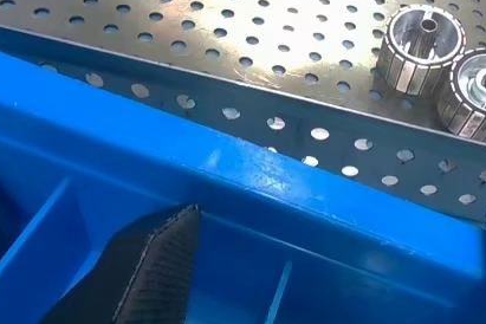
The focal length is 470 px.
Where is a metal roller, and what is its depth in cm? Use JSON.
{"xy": [425, 39], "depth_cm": 22.0}
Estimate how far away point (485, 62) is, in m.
0.21
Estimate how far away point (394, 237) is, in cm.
9.9
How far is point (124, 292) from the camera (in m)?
0.07
